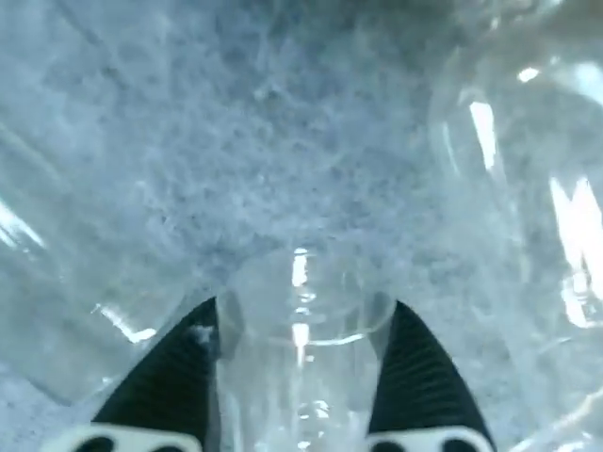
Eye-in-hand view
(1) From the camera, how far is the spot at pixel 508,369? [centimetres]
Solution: around 13.3 centimetres
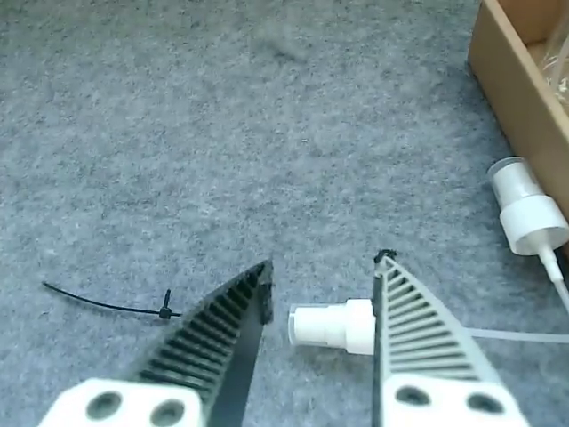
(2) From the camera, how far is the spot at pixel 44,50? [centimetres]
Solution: around 29.5 centimetres
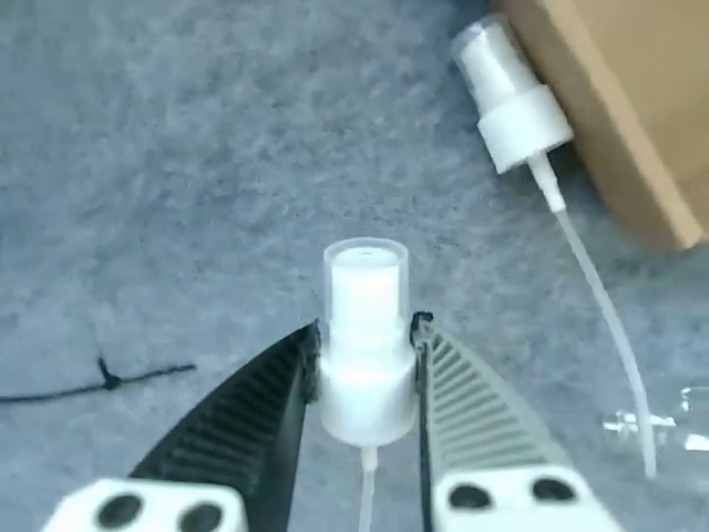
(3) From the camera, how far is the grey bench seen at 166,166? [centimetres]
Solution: around 17.2 centimetres
